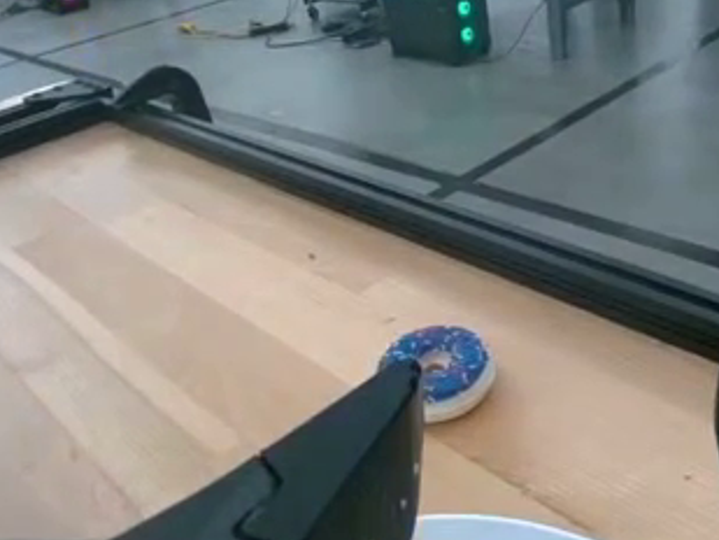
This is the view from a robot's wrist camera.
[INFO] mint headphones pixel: mint headphones not found
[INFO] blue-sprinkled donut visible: yes
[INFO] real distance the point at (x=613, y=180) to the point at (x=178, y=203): 193.9cm
